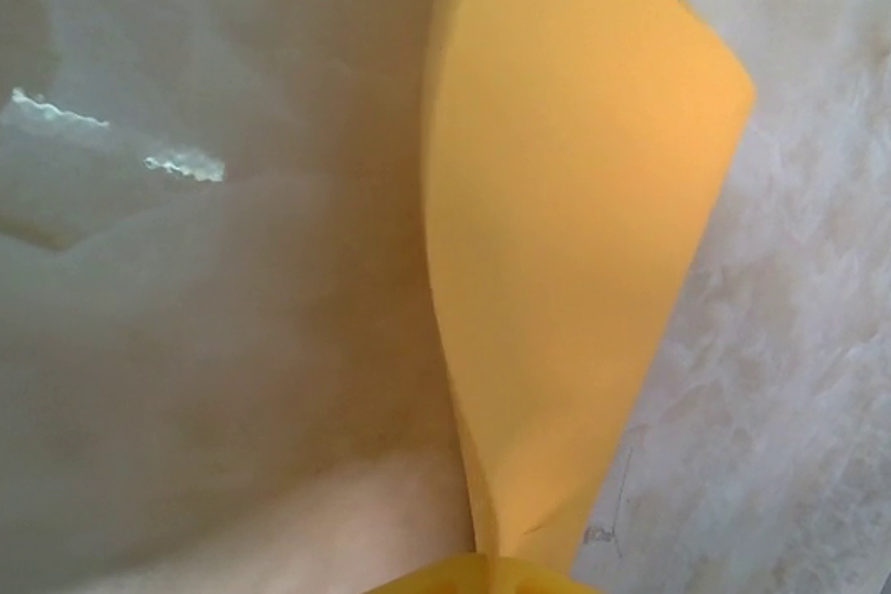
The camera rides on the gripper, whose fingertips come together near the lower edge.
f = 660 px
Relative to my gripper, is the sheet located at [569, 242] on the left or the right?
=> Right.
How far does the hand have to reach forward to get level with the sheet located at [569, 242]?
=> 4.5 cm.
